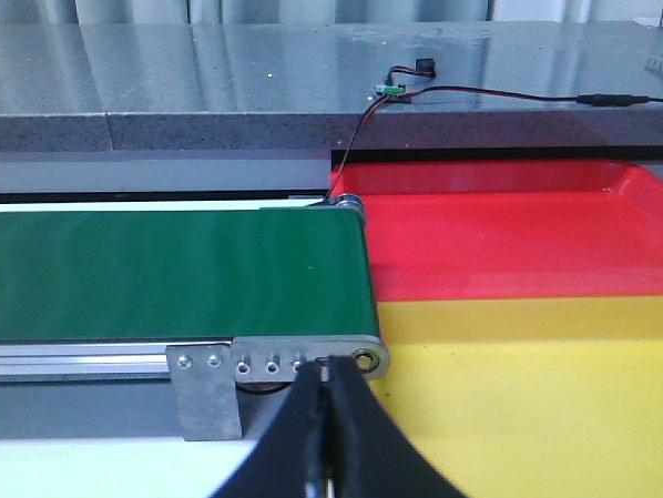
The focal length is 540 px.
Input: How far ahead, along the approach direction, is the red tray at column 503, row 232 from the gripper fingers (cm)?
Output: 39.4
Input: How far ahead, along the approach direction, is the yellow tray at column 527, row 410 from the gripper fingers (cm)?
Output: 17.6
Input: how much to nudge the hand left or right for the red tray at column 503, row 232
(Unit: cm) Positive means right.
Output: 16.5
Input: Determine the lateral and vertical displacement of the end effector required to align it with the yellow tray at column 527, row 410 in the gripper's frame. (Unit: cm) Positive means right and down.
Output: (11.7, 13.1)
